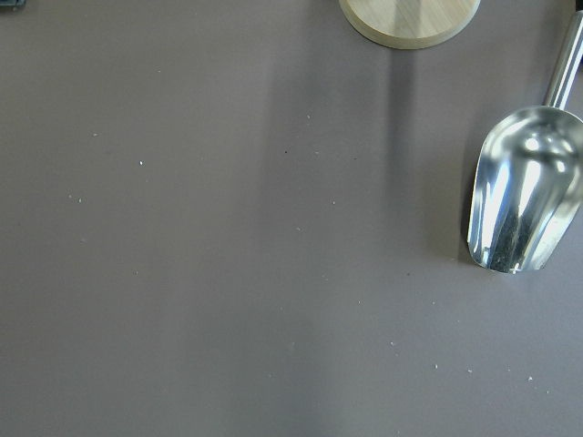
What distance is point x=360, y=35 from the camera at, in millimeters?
About 442 mm
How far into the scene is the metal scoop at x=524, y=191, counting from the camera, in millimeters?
About 376 mm
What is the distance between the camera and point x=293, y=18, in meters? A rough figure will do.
About 0.45 m
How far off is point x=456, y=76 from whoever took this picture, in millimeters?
About 424 mm
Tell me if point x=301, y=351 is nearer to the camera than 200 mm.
No
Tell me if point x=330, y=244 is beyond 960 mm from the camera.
No
